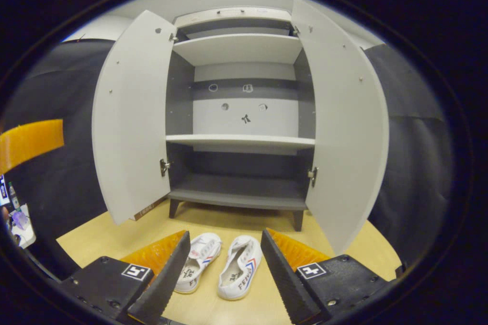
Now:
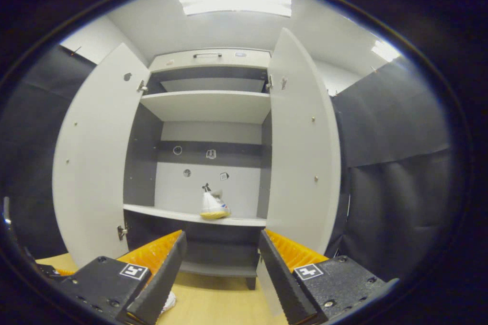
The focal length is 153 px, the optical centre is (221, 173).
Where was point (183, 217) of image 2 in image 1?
[232, 137]
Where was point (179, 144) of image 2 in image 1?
[215, 82]
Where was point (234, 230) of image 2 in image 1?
[276, 162]
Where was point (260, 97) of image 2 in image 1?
[289, 39]
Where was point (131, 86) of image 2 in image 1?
[163, 37]
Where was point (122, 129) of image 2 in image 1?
[160, 68]
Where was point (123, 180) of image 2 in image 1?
[165, 113]
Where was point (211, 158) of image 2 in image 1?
[248, 92]
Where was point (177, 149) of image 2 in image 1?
[213, 87]
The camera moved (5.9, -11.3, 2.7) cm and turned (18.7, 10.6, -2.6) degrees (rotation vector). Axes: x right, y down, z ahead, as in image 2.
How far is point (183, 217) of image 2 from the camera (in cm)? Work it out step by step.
Match in image 1: (232, 137)
Lens distortion: too large to triangulate
Depth by eye ≈ 40.2 cm
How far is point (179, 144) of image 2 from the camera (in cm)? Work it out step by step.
Match in image 1: (215, 82)
Lens distortion: too large to triangulate
Depth by eye ≈ 71.0 cm
